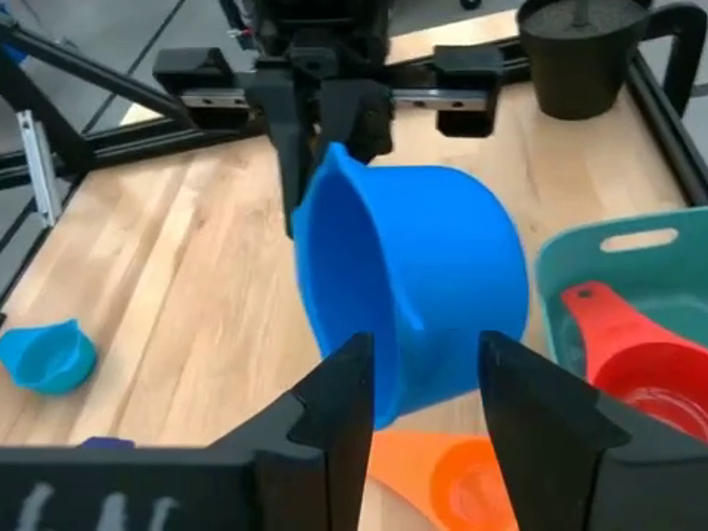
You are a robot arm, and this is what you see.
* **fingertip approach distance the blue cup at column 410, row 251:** 0.7 inches.
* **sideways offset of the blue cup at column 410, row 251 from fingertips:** Left: 0.1 inches.
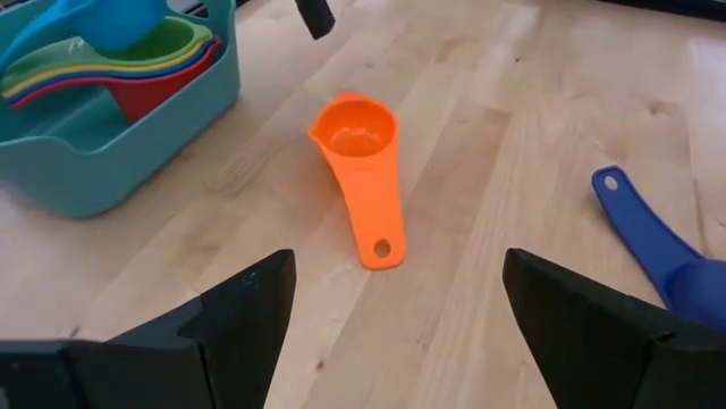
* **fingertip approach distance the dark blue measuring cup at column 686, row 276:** 3.4 inches.
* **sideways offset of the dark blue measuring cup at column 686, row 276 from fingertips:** Right: 6.9 inches.
